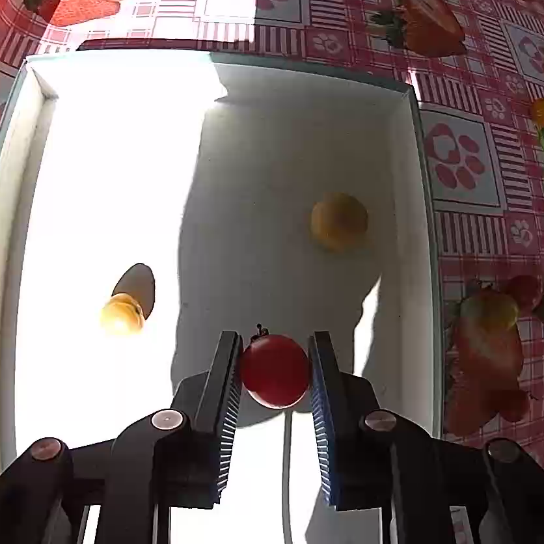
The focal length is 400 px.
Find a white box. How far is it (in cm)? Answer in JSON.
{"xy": [421, 187], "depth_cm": 18.5}
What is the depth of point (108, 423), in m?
0.161
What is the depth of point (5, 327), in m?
0.162
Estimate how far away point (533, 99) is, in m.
0.259
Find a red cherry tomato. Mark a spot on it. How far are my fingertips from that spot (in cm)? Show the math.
Where the fingertips would meet: at (274, 344), depth ≈ 13.1 cm
Red cherry tomato: at (275, 371), depth ≈ 11.4 cm
Forward = object depth − fingertip depth = 11.4 − 13.1 = -1.7 cm
Right of the fingertips ≈ 0.0 cm
Down from the fingertips ≈ 0.4 cm
Distance = √(forward² + right² + down²) = √((-1.7)² + 0.0² + 0.4²) = 1.7 cm
